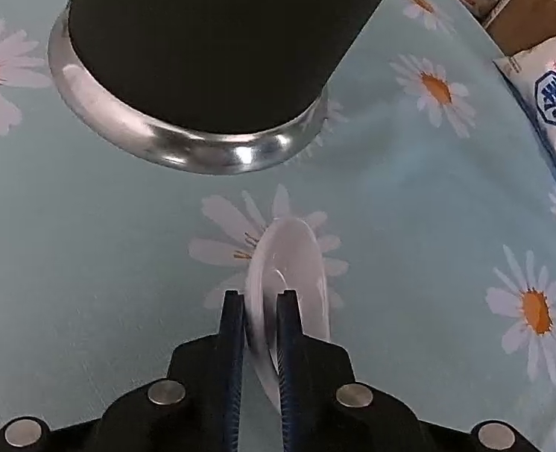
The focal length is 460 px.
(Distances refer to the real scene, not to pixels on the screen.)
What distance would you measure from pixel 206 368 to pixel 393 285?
95 mm

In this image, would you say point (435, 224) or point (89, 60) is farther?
point (435, 224)

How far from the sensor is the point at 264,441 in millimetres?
123

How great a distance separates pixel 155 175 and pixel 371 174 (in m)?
0.090

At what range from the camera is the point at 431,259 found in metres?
0.182

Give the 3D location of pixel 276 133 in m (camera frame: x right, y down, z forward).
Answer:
(-0.001, -0.034, 0.170)

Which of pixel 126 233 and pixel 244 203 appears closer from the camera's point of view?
pixel 126 233

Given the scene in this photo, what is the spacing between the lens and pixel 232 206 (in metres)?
0.156

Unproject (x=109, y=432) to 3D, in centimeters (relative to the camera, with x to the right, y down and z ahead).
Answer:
(-2.8, 3.6, 7.0)

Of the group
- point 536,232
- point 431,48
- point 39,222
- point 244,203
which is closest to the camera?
point 39,222

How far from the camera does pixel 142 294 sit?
0.130m

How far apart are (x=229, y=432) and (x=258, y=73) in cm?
10.2

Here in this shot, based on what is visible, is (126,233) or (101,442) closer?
(101,442)

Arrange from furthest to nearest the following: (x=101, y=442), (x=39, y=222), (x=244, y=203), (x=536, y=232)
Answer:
(x=536, y=232), (x=244, y=203), (x=39, y=222), (x=101, y=442)

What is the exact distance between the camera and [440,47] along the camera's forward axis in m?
0.276

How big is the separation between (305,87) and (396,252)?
0.237 ft

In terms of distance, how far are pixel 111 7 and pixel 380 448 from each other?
0.428 ft

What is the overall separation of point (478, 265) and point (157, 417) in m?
0.161

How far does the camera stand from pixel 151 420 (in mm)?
74

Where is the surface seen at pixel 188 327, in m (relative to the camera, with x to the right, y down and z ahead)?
(-0.026, 0.030, 0.131)

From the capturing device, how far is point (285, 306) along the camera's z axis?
11.4 cm

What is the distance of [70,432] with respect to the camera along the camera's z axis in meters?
0.074

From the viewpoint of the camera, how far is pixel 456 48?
0.936 feet
